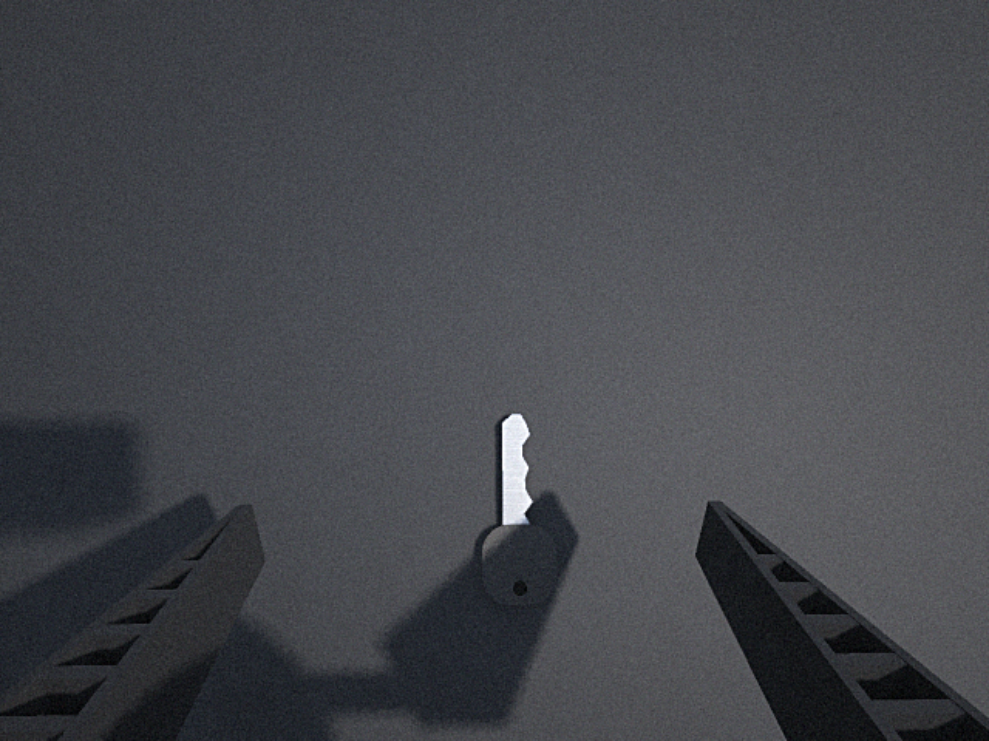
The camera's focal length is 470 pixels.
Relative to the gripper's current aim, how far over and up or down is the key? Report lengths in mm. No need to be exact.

10 millimeters right and 24 millimeters down

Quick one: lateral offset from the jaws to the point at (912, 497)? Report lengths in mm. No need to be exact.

132 millimeters right

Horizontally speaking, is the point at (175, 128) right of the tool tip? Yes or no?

No

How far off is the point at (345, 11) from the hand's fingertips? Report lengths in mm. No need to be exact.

Approximately 202 millimeters

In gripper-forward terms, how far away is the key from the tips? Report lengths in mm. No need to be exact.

Approximately 23 millimeters

